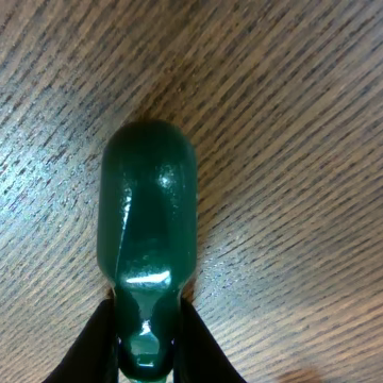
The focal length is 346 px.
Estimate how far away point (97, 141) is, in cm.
7.2
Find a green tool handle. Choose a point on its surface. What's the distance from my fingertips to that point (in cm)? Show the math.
Where the fingertips would meet: pixel (145, 316), depth ~ 9.5 cm
Green tool handle: pixel (149, 202), depth ~ 5.9 cm
Ahead = object depth - fingertip depth = 5.9 - 9.5 = -3.6 cm
Right of the fingertips ~ 0.1 cm
Down from the fingertips ~ -3.3 cm
Distance = sqrt(ahead**2 + right**2 + down**2) = sqrt((-3.6)**2 + 0.1**2 + (-3.3)**2) = 4.9 cm
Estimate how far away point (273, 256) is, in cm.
8.5
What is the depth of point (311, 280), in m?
0.088
